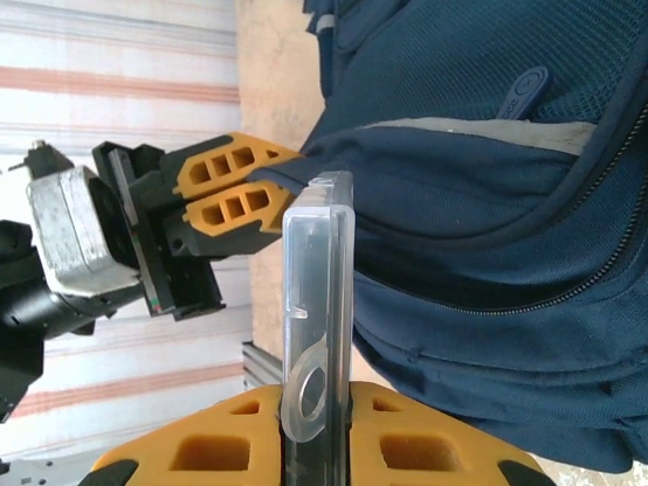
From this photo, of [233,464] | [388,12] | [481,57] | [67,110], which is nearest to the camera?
[233,464]

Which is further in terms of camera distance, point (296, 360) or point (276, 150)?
point (276, 150)

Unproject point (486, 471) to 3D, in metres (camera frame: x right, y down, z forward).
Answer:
(0.021, 0.030, 0.061)

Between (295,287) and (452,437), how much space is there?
0.109 feet

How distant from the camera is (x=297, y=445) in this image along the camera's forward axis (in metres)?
0.078

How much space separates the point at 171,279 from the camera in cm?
22.8

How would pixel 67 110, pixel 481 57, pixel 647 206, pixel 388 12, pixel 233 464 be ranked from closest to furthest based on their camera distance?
pixel 233 464
pixel 647 206
pixel 481 57
pixel 388 12
pixel 67 110

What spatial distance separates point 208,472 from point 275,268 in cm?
64.4

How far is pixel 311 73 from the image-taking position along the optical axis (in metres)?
0.550

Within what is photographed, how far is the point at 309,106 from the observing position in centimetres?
56.1

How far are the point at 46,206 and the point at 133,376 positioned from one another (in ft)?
2.336

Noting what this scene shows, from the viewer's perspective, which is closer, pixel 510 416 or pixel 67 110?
pixel 510 416

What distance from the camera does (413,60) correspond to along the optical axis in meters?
0.247

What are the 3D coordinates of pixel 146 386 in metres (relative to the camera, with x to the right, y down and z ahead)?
(-0.314, 0.253, 0.807)

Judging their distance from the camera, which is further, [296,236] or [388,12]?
[388,12]

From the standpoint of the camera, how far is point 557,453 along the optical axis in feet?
0.706

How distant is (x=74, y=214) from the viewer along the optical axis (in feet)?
0.561

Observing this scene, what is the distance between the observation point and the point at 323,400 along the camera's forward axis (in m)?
0.077

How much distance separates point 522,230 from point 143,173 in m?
0.198

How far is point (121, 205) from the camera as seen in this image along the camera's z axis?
9.02 inches

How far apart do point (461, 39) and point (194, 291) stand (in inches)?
7.18

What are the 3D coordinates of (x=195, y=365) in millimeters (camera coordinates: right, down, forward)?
(-237, 226, 846)
